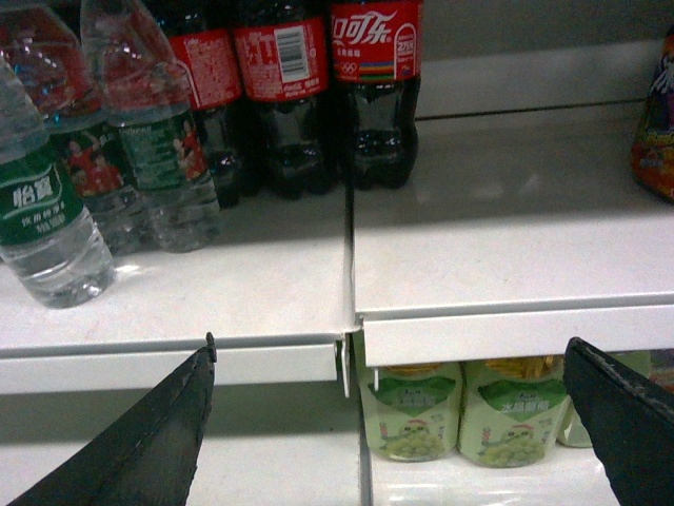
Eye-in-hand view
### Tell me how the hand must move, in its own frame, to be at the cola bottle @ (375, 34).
1.0 cm right; 5.9 cm up; 29.7 cm forward

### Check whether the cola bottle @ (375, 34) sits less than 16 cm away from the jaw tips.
No

